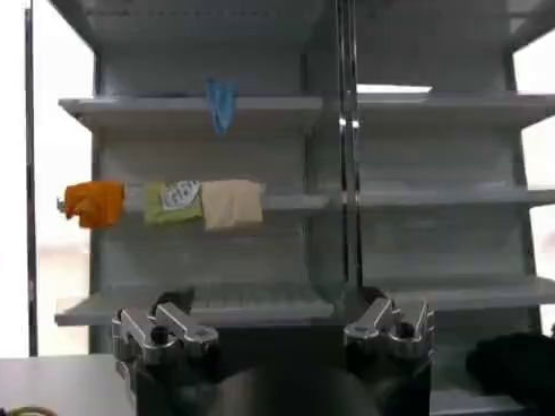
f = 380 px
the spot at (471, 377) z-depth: 1.42 meters.
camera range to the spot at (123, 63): 1.59 meters.
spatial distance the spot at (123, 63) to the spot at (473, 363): 1.85 meters.
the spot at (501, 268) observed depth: 1.66 meters.
